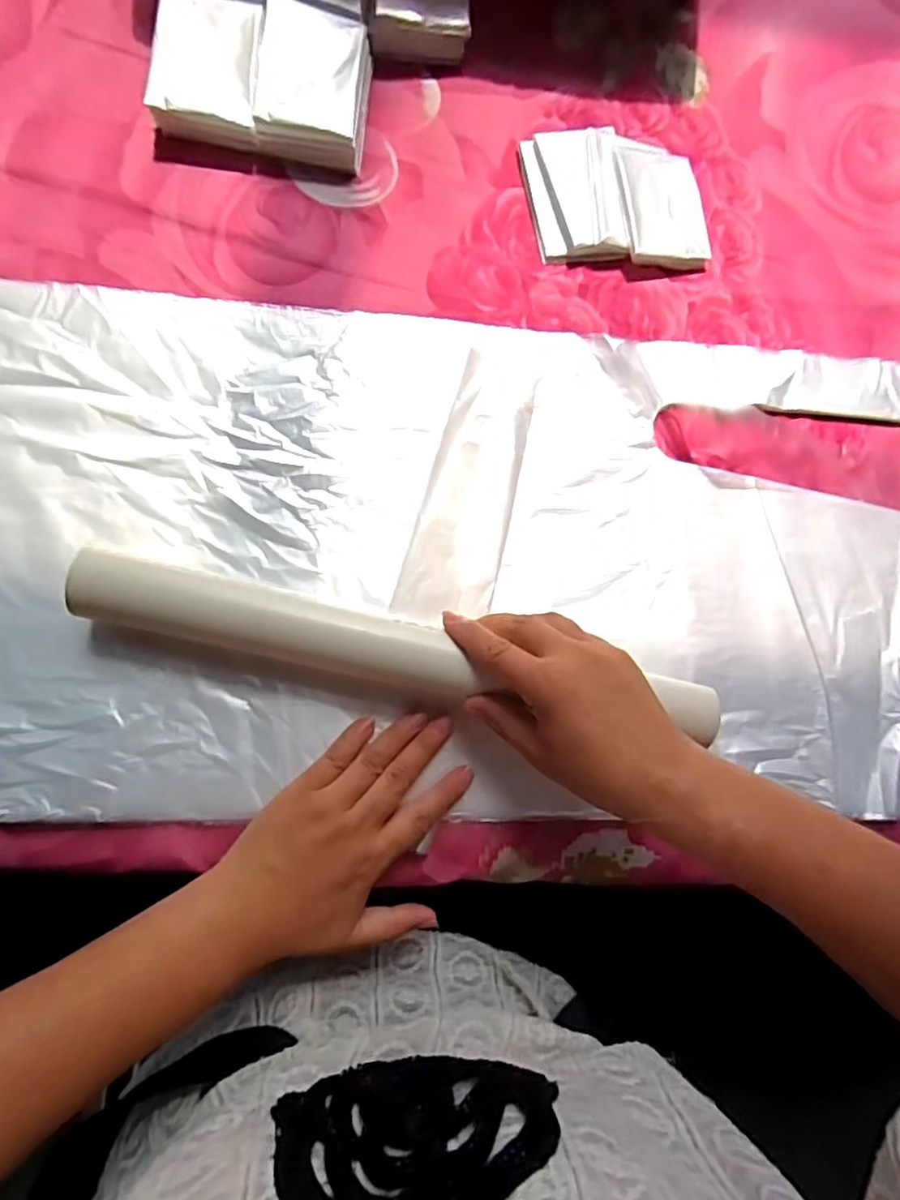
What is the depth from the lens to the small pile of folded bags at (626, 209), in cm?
41.8
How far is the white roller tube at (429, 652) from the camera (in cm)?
33.8
